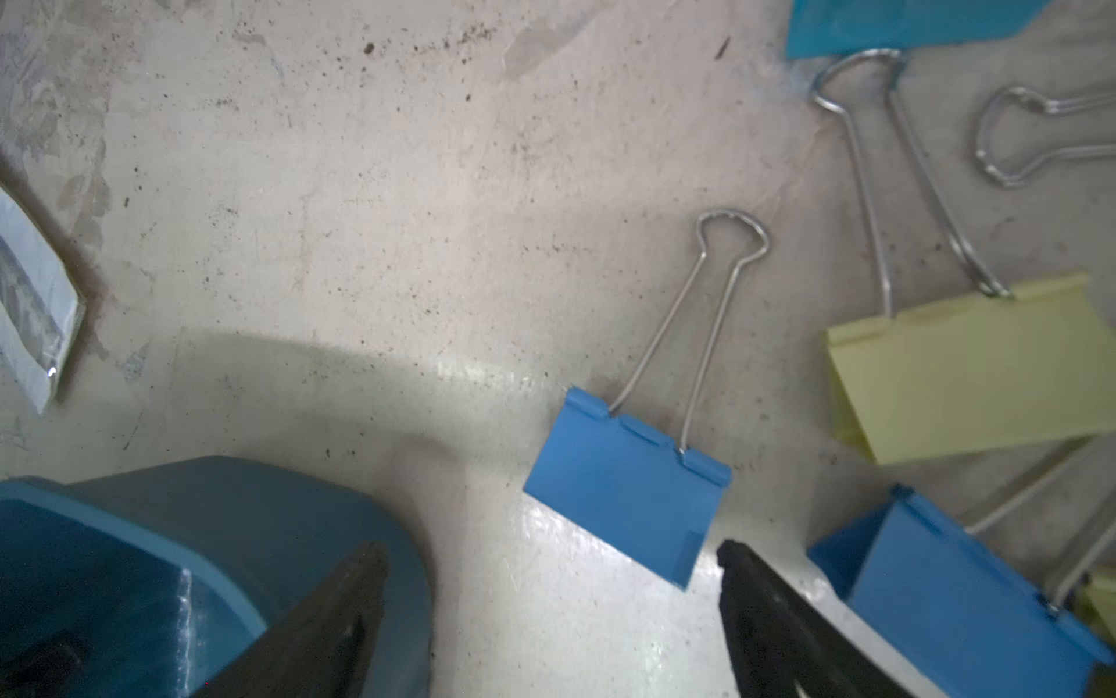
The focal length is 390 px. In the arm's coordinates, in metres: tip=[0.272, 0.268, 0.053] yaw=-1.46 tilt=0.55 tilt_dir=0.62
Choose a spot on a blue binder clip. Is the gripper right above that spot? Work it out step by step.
Blue binder clip: at (637, 488)
Going straight down, the gripper lands at: (571, 535)
Offset right in the picture ≈ 0.019 m
Offset up in the picture ≈ 0.013 m
Picture right, in the arm's axes = (cos(yaw), sin(yaw)) = (cos(-1.46), sin(-1.46)) = (0.111, -0.994)
Picture up, in the arm's axes = (-sin(yaw), cos(yaw)) = (0.994, 0.111)
Move = offset right × picture right + offset up × picture up = 0.019 × (0.111, -0.994) + 0.013 × (0.994, 0.111) = (0.015, -0.017) m
New position = tip + move = (0.272, 0.268) + (0.015, -0.017) = (0.287, 0.251) m
Distance to move = √(0.015² + (-0.017)²) = 0.023 m
Lined up (within 0.02 m)? 0.023 ≥ 0.02, so no
